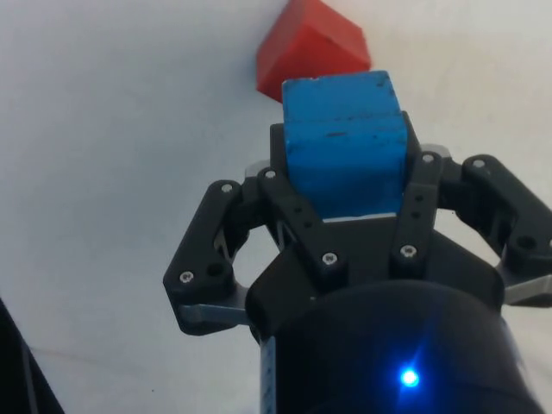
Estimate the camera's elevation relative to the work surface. 326 mm
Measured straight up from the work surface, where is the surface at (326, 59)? 51 mm
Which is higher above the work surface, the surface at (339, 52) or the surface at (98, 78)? The surface at (339, 52)
